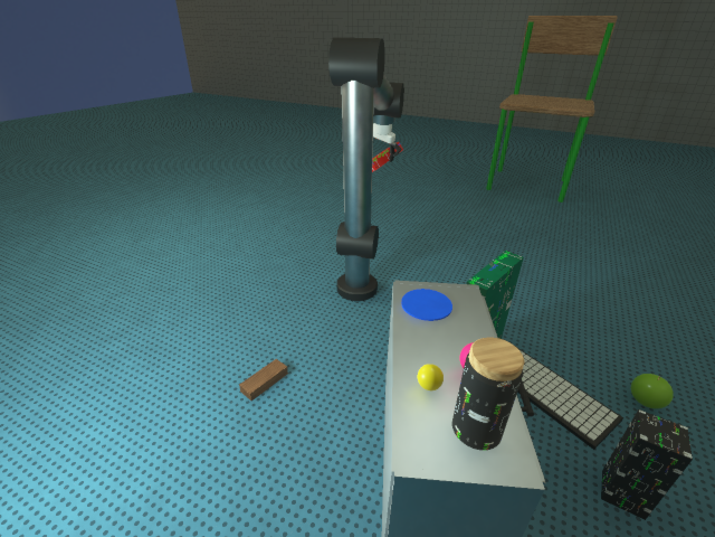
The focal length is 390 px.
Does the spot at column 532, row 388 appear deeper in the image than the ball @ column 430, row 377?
Yes

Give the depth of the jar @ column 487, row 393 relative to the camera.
Approximately 45.8 cm

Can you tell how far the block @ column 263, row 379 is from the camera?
Approximately 97.3 cm

